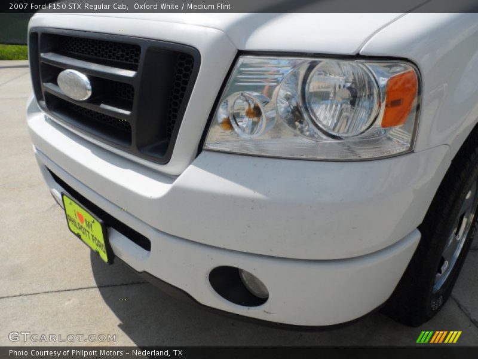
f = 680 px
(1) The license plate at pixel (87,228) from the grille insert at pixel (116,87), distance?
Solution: 0.42 m.
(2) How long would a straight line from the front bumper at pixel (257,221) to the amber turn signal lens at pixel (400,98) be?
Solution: 0.42 m.
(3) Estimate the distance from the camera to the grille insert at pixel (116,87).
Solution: 1.90 m.
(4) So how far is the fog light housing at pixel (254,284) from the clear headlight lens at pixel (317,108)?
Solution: 0.48 m.
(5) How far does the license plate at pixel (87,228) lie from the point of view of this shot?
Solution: 2.00 m.
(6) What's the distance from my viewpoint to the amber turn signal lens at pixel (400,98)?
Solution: 1.53 m.
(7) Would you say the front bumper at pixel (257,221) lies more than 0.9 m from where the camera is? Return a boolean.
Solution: True
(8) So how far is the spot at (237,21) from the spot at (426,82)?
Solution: 0.46 m.
